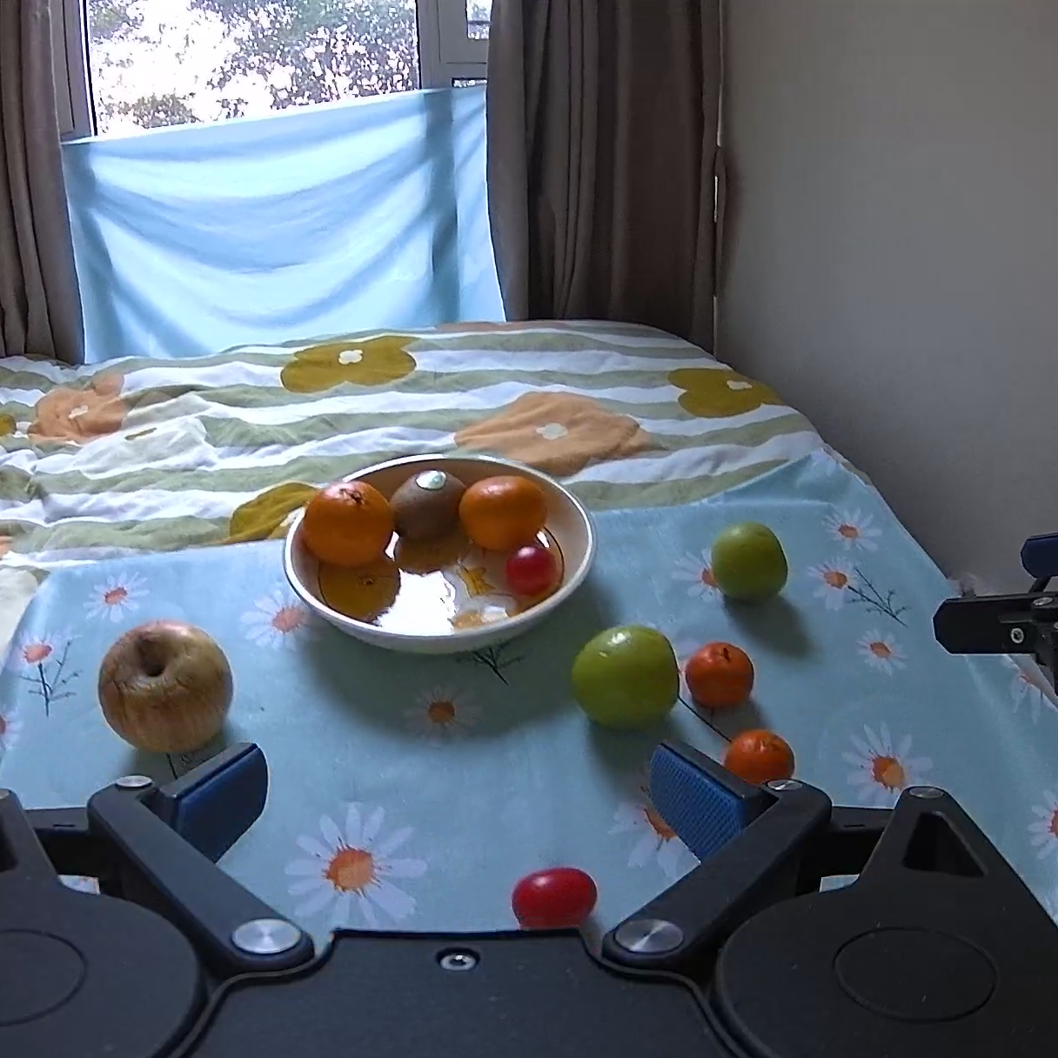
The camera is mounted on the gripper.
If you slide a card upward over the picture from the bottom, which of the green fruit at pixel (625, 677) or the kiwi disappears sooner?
the green fruit
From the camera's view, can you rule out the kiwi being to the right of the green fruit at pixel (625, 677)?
yes
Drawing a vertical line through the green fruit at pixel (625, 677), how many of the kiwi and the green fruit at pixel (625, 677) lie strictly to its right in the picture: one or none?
none
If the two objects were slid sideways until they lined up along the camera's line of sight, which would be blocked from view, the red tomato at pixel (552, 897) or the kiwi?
the kiwi
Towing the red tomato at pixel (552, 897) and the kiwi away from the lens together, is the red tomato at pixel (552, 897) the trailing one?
yes
